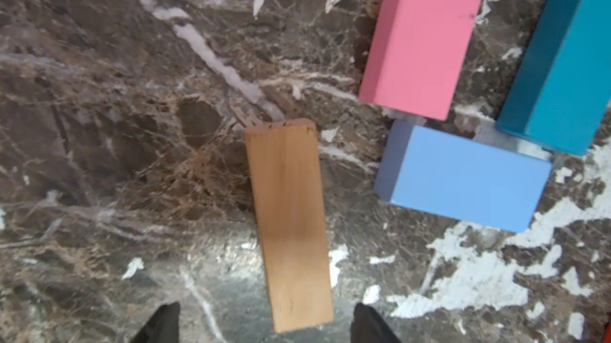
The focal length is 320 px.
Question: I'm curious how wide the tan brick is.
Answer: approximately 2.5 cm

Question: What's the z-distance of the tan brick from the camera?
Answer: approximately 11.5 cm

Question: what's the real distance the tan brick at (288,223) to the marble table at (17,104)
Answer: approximately 10.3 cm

